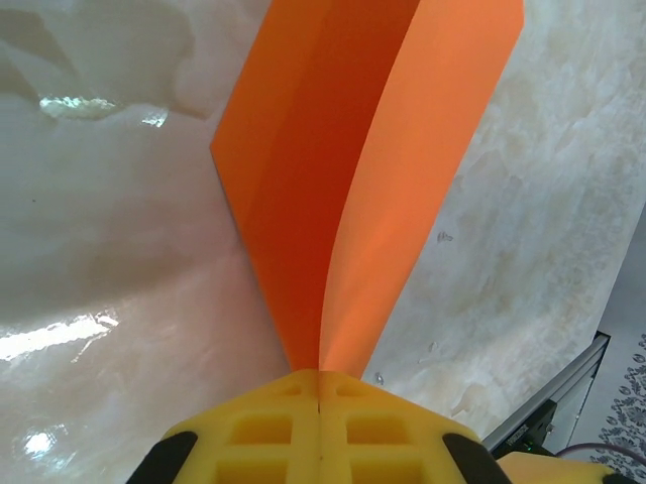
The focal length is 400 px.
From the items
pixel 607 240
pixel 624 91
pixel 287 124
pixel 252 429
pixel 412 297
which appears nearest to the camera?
pixel 252 429

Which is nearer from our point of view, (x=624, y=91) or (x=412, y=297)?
(x=412, y=297)

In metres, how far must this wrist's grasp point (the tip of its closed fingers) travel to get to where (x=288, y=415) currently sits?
0.024

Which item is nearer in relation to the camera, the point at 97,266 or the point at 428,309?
the point at 97,266

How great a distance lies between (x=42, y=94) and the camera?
82mm

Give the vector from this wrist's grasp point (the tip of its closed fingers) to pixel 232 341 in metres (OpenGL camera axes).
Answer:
(-0.030, 0.001, -0.042)

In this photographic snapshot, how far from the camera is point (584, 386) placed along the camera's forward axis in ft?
2.002

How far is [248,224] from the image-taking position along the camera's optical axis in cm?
10.6

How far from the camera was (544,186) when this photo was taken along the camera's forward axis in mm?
264

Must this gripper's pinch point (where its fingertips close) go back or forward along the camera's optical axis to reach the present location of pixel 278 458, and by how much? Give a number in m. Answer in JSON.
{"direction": "back", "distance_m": 0.035}

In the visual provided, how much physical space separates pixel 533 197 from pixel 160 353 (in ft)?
0.795

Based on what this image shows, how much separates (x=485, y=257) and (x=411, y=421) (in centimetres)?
19.4

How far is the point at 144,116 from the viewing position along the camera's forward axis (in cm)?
9.6

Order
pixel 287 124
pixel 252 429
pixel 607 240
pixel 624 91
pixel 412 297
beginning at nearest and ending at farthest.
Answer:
pixel 252 429 → pixel 287 124 → pixel 412 297 → pixel 624 91 → pixel 607 240

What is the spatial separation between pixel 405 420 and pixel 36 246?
0.088 meters

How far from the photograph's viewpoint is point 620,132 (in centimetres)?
33.0

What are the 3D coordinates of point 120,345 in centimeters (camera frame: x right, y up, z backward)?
(-5.5, -2.8, -11.1)

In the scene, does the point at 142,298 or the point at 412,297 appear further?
the point at 412,297

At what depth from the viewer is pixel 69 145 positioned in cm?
8.8

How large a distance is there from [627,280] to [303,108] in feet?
2.246

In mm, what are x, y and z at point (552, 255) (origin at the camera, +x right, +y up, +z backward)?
(192, -8, -320)

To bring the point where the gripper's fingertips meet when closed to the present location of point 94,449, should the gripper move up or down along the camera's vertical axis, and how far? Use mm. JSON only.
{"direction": "down", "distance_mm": 26}

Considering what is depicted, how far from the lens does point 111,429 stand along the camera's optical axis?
0.117m

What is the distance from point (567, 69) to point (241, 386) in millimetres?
249

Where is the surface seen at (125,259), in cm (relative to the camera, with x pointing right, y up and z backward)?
(-5.0, -0.4, -10.4)

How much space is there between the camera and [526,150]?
0.753ft

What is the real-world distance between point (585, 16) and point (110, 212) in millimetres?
269
